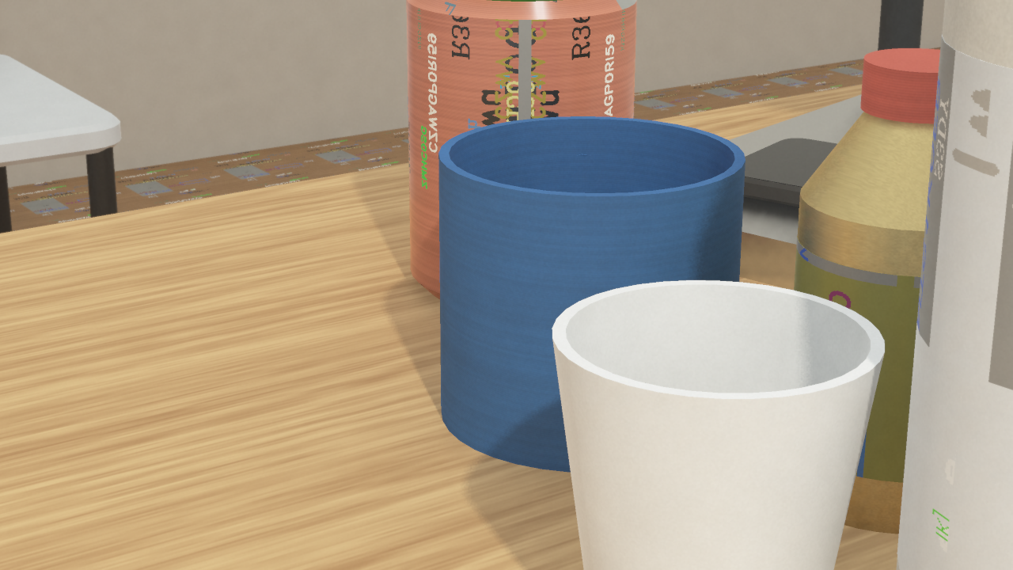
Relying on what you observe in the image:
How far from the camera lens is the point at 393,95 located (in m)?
3.622

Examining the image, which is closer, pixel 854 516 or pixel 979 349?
pixel 979 349

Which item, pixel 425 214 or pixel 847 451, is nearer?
pixel 847 451

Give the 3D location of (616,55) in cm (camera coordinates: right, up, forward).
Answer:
(3.7, 7.8, 60.2)

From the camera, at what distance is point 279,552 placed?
1.496 ft

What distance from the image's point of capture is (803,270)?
0.466 meters

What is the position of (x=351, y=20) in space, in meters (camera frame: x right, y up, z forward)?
(-0.308, 0.526, 3.521)

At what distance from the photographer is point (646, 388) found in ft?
1.171

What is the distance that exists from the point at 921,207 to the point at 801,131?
0.362 m

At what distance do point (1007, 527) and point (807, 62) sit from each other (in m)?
3.983

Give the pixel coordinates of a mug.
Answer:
[563,254]

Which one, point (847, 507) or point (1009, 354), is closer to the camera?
point (1009, 354)

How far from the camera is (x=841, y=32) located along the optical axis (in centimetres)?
425.4

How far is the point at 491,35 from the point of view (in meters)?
0.585

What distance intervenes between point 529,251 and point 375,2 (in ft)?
10.224

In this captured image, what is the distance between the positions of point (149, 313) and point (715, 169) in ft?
0.701

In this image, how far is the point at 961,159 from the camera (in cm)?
32.3

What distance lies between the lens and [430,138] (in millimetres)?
611
